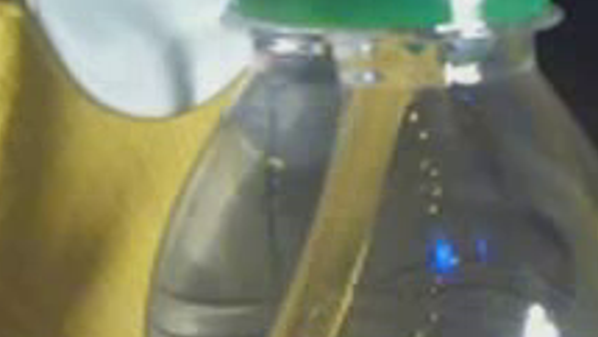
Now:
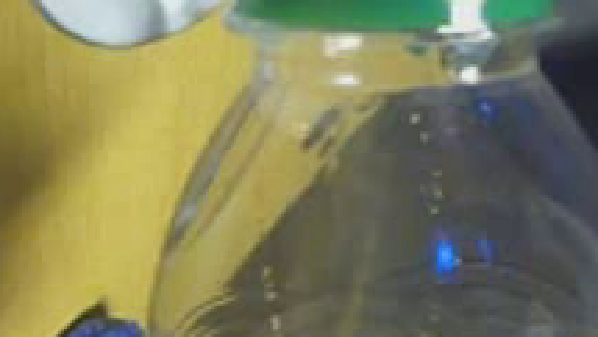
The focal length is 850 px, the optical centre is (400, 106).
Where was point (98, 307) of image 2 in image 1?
hidden
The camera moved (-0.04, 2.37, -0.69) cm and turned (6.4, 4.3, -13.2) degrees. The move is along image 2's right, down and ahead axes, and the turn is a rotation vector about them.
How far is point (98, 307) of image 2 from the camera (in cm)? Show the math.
Same point in image 1: hidden, so can't triangulate
Estimated depth ≈ 32.2 cm
